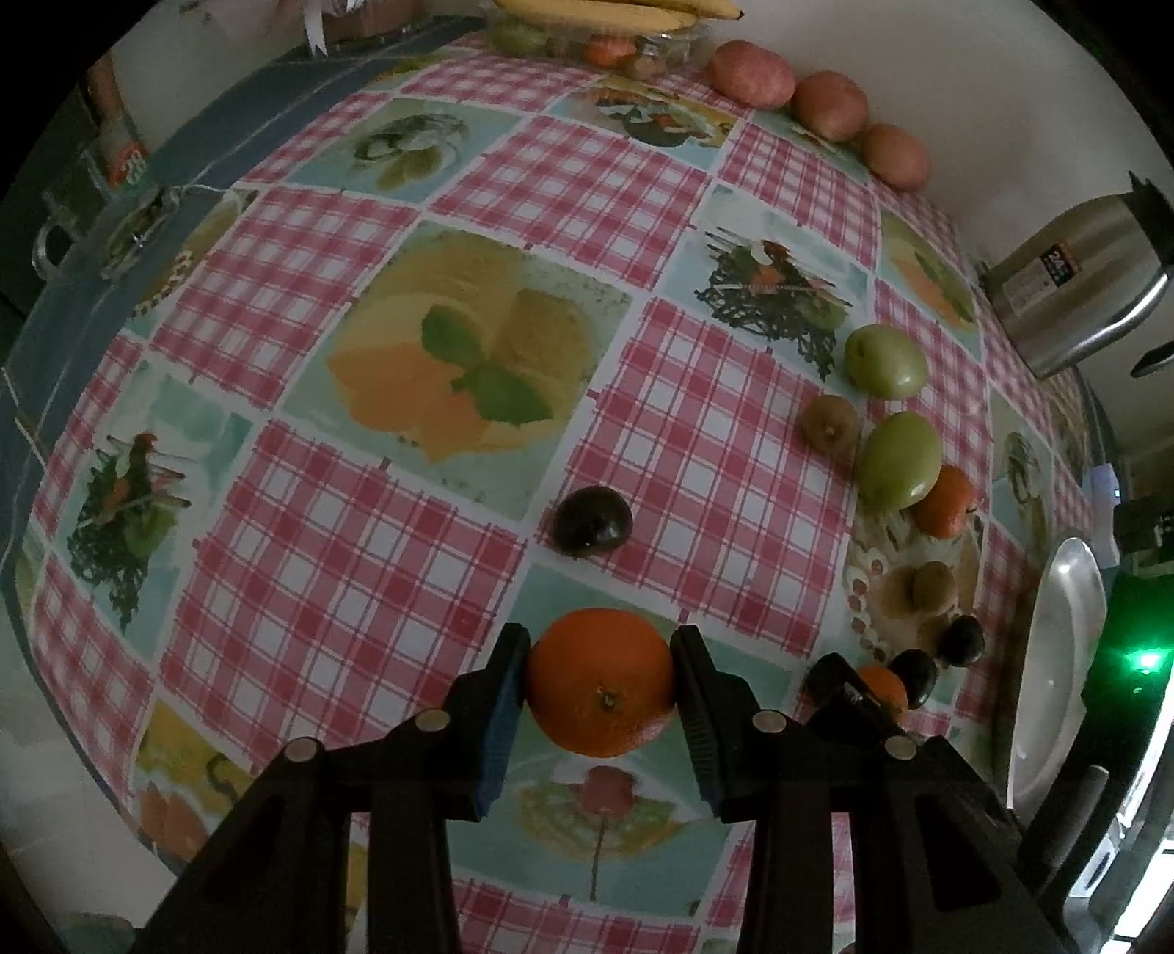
(1) Locate a dark plum and estimate the distance from the camera (centimeters). It may not be in the frame, in which case answer unknown.
Solution: (x=591, y=520), 14.3 centimetres
